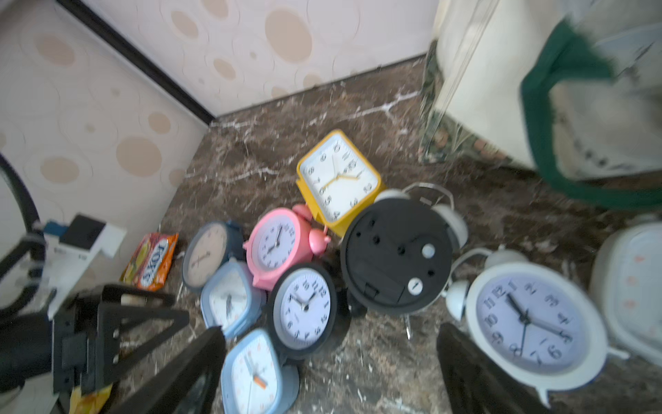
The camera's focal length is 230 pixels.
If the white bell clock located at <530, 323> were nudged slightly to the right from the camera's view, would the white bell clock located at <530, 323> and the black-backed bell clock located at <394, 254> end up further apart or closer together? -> further apart
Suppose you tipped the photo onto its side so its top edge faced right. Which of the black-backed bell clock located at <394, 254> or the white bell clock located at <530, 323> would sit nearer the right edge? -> the black-backed bell clock
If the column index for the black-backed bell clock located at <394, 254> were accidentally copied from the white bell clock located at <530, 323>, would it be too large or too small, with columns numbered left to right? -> too large
